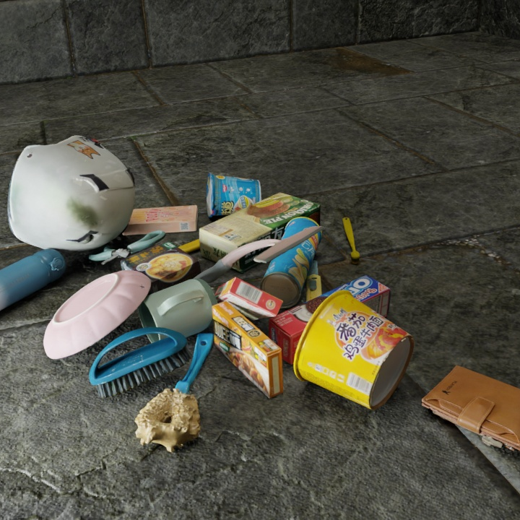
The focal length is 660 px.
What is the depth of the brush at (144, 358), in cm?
91.0
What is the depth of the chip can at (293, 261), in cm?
116.6
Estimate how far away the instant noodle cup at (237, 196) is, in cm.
144.2
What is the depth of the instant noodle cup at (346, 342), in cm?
87.2
